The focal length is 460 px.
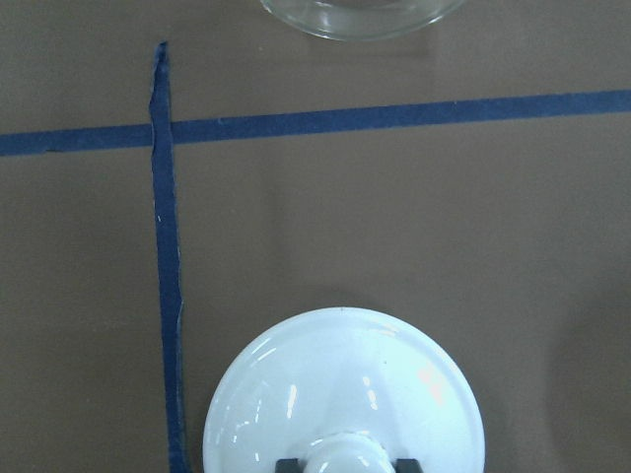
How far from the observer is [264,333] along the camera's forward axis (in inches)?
7.28

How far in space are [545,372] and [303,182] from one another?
0.13 m

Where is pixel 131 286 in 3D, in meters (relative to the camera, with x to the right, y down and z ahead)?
(-0.078, 0.020, 0.195)

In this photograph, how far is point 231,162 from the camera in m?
0.20

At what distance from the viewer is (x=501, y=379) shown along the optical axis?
0.640 ft

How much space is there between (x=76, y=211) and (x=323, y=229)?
0.349 feet

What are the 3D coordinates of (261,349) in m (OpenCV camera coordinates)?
(-0.021, 0.044, 0.182)

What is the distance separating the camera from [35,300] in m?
0.20

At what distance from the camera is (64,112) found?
0.20 metres

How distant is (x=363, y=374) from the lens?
17.9 cm

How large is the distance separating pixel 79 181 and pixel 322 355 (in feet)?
0.42

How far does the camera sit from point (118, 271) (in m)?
0.20

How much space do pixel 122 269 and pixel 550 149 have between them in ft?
0.63

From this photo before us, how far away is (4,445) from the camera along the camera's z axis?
0.19 metres

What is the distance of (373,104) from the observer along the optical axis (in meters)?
0.20

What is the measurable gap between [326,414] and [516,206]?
0.12 meters

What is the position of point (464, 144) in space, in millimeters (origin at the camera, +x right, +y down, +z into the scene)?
(65, -41, 199)

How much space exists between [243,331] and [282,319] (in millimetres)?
17
